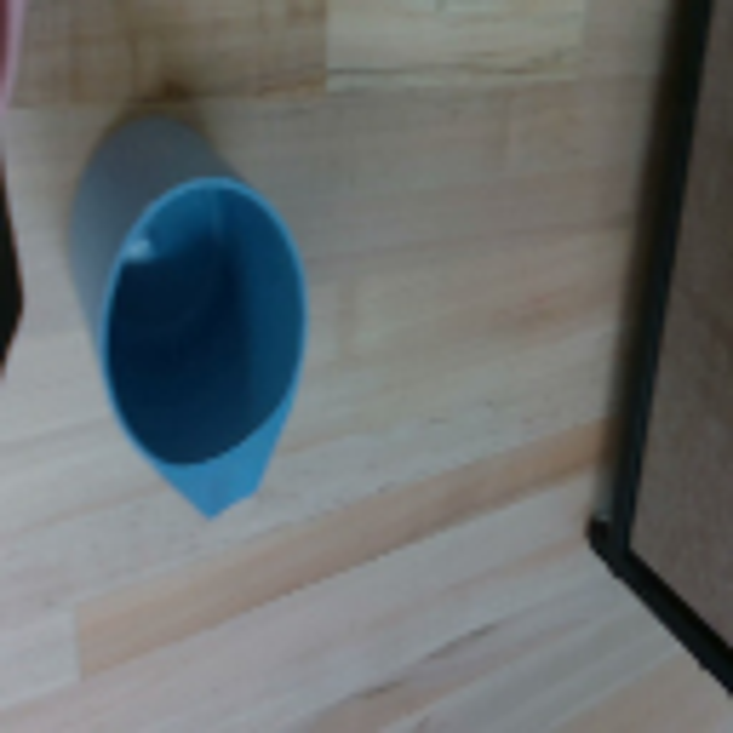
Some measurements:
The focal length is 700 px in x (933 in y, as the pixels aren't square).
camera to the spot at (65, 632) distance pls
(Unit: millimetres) 367
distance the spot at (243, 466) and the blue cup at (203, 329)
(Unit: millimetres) 74
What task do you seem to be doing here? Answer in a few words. Possibly reaching for the blue cup
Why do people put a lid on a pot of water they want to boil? To heat it faster
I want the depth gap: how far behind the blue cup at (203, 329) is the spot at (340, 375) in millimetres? 54
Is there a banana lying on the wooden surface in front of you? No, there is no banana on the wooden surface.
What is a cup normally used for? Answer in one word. Drinking
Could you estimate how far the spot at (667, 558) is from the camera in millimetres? 481
